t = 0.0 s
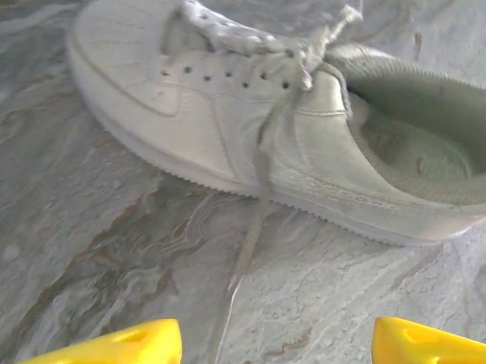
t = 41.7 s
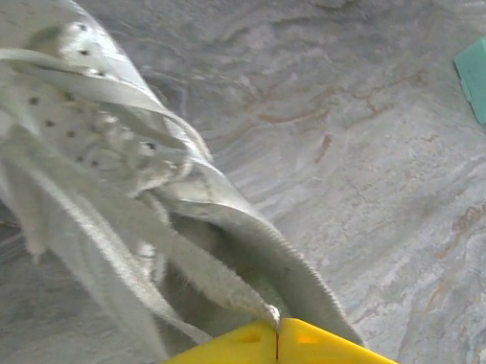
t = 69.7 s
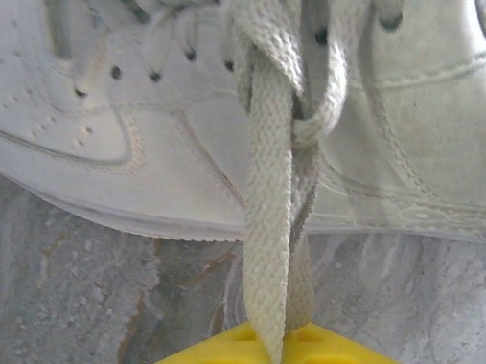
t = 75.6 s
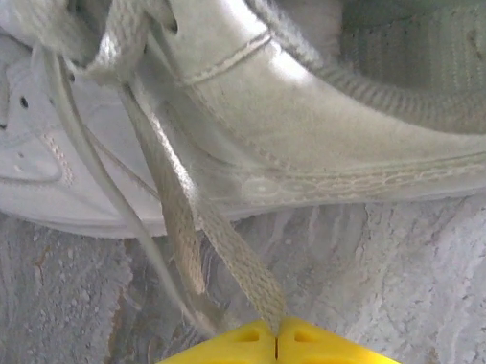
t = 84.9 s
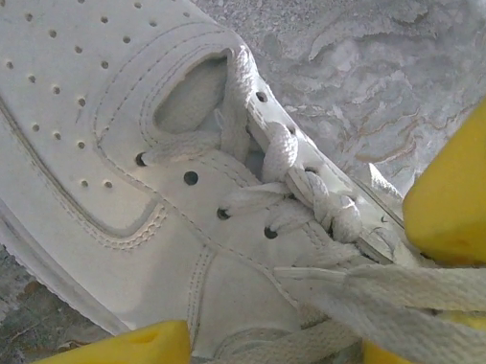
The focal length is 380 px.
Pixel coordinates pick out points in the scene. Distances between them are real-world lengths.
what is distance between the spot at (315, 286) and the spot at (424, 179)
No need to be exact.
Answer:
~4 cm
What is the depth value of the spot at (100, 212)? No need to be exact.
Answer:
~11 cm
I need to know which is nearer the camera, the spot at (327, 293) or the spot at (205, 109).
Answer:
the spot at (327, 293)
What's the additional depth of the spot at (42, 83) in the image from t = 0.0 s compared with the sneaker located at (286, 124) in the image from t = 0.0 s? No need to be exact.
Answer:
~11 cm
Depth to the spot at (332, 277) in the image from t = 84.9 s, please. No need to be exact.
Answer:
~8 cm
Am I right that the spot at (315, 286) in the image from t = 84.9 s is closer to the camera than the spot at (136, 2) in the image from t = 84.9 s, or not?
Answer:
yes
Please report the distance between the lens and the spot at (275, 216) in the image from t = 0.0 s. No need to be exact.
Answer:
~25 cm
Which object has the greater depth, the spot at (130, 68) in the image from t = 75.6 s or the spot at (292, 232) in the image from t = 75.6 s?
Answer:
the spot at (292, 232) in the image from t = 75.6 s
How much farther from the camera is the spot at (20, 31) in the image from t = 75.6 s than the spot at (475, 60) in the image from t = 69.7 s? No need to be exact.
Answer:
5 cm
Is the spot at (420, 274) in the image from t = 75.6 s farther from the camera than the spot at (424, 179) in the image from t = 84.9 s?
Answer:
yes
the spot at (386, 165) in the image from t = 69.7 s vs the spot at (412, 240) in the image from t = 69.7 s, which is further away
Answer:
the spot at (412, 240) in the image from t = 69.7 s
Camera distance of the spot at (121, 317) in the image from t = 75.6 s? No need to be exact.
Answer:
~19 cm
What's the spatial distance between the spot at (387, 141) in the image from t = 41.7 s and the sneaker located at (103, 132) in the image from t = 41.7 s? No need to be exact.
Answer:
~20 cm
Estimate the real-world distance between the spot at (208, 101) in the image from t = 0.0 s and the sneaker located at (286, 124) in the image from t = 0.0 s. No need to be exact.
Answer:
~5 cm
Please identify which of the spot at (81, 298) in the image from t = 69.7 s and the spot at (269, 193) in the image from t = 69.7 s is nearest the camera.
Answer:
the spot at (269, 193) in the image from t = 69.7 s
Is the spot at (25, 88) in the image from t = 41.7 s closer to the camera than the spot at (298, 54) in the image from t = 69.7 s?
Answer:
no
